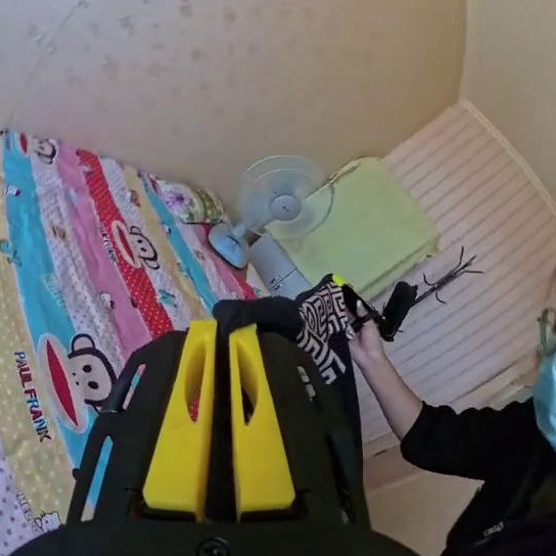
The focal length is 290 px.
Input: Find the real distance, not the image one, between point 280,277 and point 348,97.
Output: It's about 1.69 meters.
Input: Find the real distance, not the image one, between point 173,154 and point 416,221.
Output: It's about 2.13 meters.
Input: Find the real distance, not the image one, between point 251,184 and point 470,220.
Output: It's about 2.43 meters.
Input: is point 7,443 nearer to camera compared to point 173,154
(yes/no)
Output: yes
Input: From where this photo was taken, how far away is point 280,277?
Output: Its depth is about 2.84 meters.
